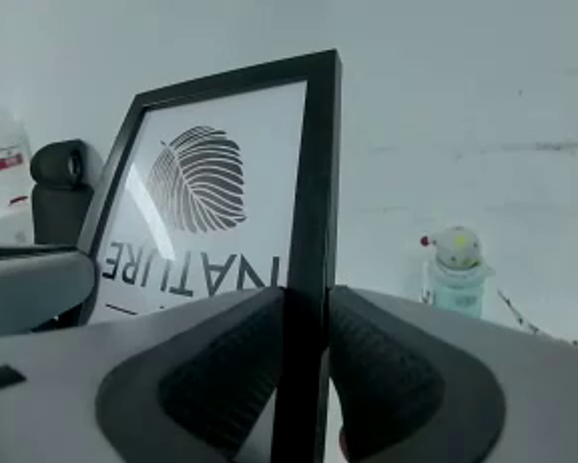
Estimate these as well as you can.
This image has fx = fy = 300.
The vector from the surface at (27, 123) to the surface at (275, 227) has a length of 1.860 m.
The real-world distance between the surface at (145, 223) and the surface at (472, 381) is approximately 0.151 m.
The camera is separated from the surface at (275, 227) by 0.130 m.
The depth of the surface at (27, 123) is 1.257 m.
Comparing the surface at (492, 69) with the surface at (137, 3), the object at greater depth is the surface at (137, 3).
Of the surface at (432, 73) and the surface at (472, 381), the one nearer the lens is the surface at (472, 381).
